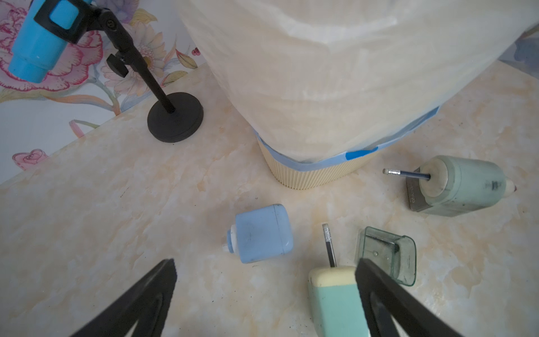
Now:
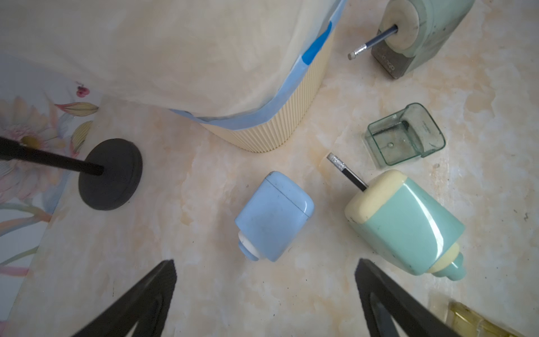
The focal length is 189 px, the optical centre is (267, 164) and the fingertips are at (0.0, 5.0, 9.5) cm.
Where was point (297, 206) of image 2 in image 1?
[281, 240]
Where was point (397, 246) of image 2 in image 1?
[327, 320]
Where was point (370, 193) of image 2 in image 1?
[333, 271]
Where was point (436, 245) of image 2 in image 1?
out of view
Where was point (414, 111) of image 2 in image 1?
[408, 244]
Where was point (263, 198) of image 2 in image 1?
[263, 216]
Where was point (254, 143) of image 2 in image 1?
[281, 175]
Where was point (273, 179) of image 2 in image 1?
[278, 209]
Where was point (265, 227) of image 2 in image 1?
[251, 235]
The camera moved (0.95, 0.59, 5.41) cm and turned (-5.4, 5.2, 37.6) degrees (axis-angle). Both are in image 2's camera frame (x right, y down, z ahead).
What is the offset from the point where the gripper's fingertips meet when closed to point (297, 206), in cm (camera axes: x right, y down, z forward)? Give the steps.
In image 1: (281, 240)
Lens distortion: small
Corrected for the turn = (281, 240) rotated by (5.4, -5.2, -37.6) degrees = (301, 203)
Shift in x = 301 - 297 = 4 px, too small to triangulate
Depth ~ 16.5 cm
Right of the camera ~ 2.6 cm
Down from the camera ~ 3.5 cm
Offset = (right, down, depth) - fingertips = (2.6, 3.5, 16.5) - (0.0, 5.0, 9.5) = (2.6, -1.5, 7.0) cm
Would the fingertips close on that exact spot? no
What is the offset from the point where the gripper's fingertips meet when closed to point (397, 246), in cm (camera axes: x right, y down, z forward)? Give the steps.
In image 1: (327, 320)
Lens distortion: small, but non-square pixels can throw off triangulation
Depth ~ 14.2 cm
Right of the camera ~ 9.8 cm
Down from the camera ~ 5.8 cm
Offset = (right, down, depth) - fingertips = (9.8, 5.8, 14.2) - (0.0, 5.0, 9.5) = (9.8, 0.8, 4.7) cm
Would the fingertips close on that exact spot? no
